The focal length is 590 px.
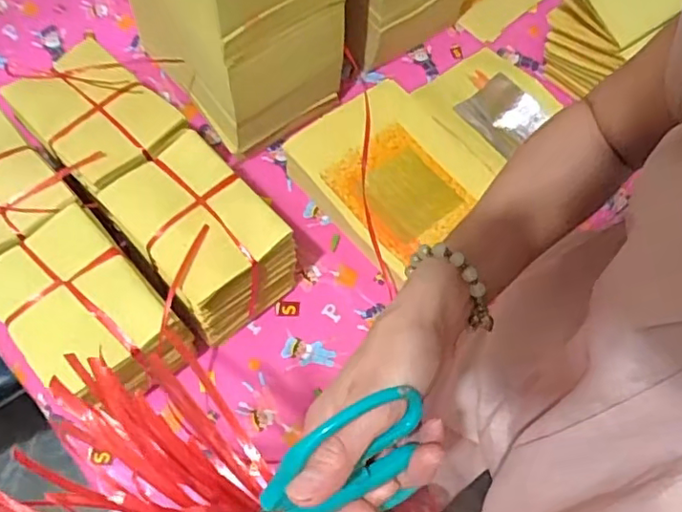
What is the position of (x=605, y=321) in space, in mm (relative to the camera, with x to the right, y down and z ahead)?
(111, 28, 245)

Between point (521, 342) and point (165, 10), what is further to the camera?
point (165, 10)

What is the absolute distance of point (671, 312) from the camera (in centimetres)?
21.6

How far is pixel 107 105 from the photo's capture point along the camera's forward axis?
0.63m

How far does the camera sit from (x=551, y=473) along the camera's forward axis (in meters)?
0.29

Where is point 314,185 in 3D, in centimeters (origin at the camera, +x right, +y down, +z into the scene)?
(-3.1, -8.1, 69.8)

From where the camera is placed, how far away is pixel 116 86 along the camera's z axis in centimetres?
64.1

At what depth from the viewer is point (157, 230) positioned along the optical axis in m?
0.58

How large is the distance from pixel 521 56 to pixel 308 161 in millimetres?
345

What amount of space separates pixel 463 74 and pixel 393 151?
0.599 feet

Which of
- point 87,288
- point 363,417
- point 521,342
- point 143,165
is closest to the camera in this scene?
point 363,417

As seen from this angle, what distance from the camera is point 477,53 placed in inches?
31.69

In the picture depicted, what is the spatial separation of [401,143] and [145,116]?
0.28m

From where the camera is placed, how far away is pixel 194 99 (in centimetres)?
75.7

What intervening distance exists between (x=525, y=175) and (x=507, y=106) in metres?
0.45

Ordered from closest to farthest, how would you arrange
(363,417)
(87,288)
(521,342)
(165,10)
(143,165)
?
(363,417)
(521,342)
(87,288)
(143,165)
(165,10)

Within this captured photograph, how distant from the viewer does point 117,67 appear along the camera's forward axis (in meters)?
0.65

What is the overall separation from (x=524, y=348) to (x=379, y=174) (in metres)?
0.31

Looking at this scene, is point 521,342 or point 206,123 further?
point 206,123

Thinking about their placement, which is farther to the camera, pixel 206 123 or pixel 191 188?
pixel 206 123

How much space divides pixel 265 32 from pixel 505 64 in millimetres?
353

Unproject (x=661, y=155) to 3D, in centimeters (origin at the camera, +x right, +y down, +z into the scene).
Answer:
(14.6, -4.6, 26.9)

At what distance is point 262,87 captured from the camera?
0.67 metres
